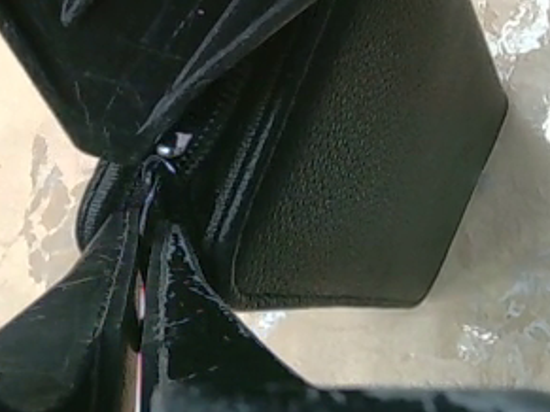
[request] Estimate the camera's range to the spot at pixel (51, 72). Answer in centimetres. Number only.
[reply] 11.1
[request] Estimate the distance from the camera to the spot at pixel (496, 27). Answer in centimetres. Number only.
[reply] 33.7
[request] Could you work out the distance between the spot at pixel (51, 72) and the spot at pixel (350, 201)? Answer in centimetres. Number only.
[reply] 12.3
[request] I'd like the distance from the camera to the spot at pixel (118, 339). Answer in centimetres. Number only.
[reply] 8.8
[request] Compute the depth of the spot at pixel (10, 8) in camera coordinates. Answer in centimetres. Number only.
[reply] 9.9
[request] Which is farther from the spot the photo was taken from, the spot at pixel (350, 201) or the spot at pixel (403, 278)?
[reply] spot at pixel (403, 278)
